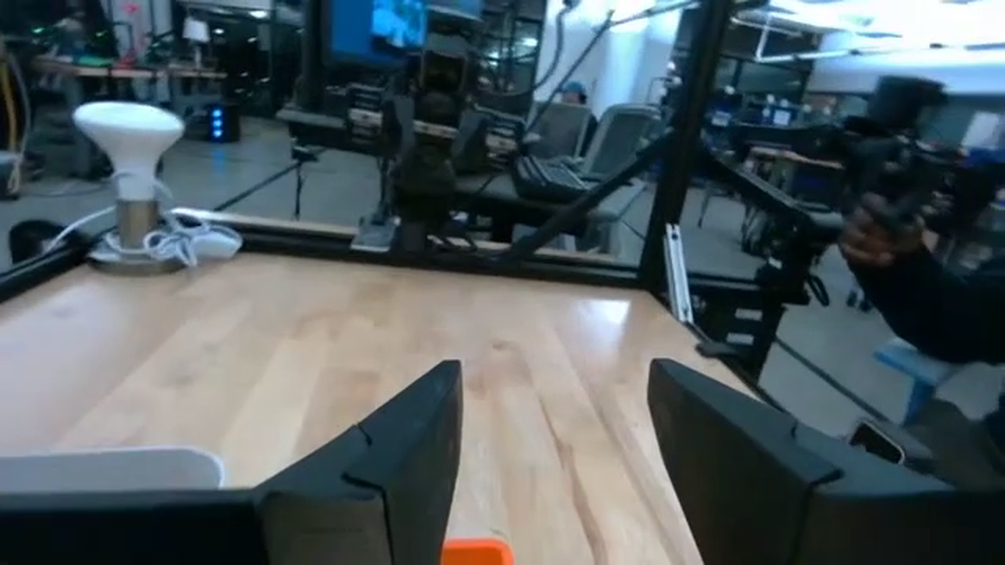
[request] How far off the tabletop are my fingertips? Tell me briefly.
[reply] The drop is 19.1 cm.
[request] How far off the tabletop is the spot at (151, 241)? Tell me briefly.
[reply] It's 3.4 cm up.
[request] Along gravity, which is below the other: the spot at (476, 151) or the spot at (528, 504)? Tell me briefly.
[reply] It's the spot at (528, 504).
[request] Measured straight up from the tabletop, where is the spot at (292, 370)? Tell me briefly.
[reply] It's 0.0 cm up.
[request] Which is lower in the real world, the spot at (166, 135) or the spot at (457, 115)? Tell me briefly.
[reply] It's the spot at (166, 135).
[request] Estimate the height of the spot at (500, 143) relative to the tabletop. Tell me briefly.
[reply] It's 19.3 cm up.
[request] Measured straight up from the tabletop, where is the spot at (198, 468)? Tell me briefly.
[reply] It's 8.2 cm up.
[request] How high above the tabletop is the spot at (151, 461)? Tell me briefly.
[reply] It's 8.6 cm up.
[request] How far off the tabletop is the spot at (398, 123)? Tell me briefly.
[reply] Its height is 20.1 cm.
